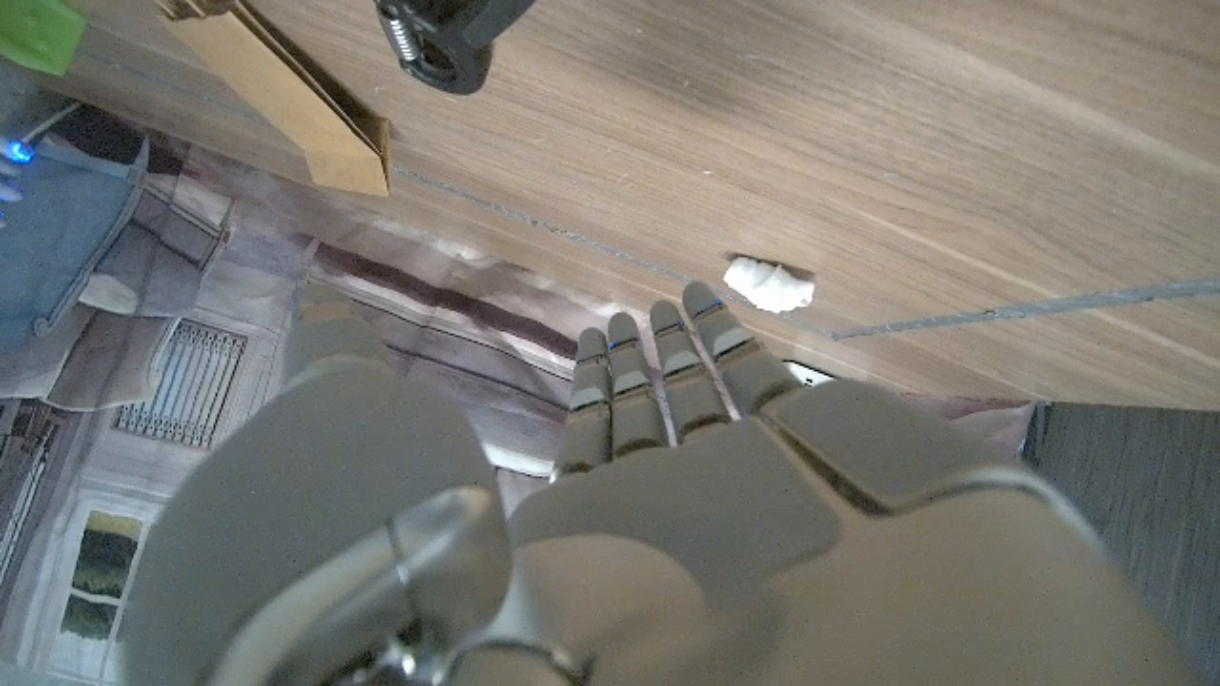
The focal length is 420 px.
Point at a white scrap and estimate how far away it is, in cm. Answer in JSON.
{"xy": [772, 288], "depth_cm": 36.7}
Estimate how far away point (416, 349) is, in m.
0.682
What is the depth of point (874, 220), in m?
0.262
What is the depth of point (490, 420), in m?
0.679
